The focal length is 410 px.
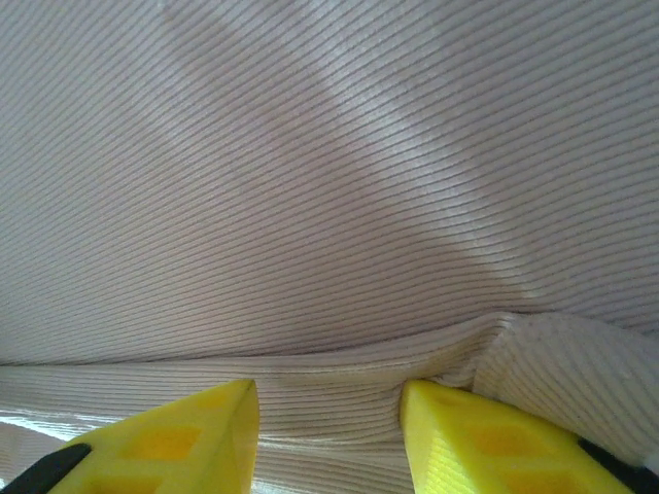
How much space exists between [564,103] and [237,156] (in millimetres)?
57

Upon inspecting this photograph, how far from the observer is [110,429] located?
68 millimetres

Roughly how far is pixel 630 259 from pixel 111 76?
4.04 inches

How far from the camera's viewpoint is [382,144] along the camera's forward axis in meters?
0.070

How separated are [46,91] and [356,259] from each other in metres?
0.081

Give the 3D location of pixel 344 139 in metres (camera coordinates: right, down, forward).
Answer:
(0.004, -0.019, 0.072)

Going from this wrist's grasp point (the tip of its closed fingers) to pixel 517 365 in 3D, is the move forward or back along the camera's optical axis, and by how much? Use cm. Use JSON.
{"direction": "back", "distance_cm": 2.2}

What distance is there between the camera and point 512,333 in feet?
0.231

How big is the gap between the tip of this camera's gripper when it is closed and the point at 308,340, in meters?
0.015

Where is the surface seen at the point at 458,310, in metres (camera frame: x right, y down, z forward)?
(0.025, 0.012, 0.076)

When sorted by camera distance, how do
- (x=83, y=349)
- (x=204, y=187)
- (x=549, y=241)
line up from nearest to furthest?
(x=549, y=241)
(x=204, y=187)
(x=83, y=349)

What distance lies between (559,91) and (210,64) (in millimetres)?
59

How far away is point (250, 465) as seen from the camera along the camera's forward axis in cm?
8.5

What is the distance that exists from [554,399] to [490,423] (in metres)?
0.011

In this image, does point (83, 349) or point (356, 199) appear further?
point (83, 349)

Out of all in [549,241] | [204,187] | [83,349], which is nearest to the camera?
[549,241]

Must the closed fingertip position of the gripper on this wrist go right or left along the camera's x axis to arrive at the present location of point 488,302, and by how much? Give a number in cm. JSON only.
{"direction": "right", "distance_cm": 2.8}

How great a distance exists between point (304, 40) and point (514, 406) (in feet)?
0.248

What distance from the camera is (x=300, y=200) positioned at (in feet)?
0.262

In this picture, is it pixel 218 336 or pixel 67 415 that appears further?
pixel 67 415

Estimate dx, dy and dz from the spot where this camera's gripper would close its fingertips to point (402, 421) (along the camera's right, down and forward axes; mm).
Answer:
(16, 5, -1)

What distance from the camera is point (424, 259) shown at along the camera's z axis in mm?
74

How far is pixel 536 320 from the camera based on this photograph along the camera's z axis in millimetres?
69

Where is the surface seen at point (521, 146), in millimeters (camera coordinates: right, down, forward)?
(31, -16, 64)

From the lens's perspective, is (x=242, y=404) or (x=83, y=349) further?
(x=83, y=349)

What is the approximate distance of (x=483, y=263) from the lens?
7.0cm

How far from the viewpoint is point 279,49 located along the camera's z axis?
70mm
